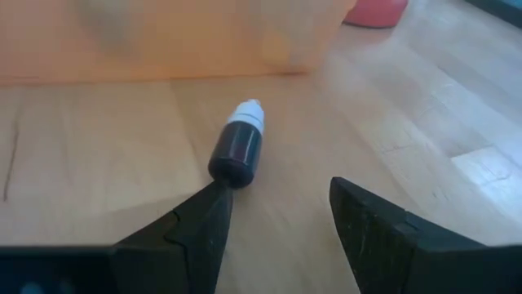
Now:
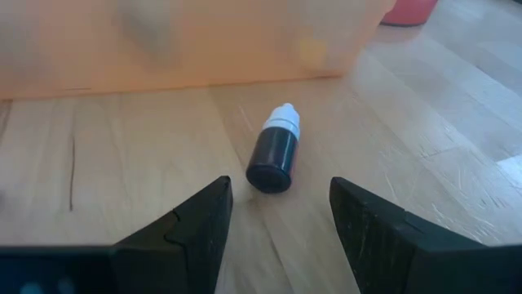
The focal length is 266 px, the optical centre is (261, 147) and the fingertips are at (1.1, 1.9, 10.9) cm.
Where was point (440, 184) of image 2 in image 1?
[394, 179]
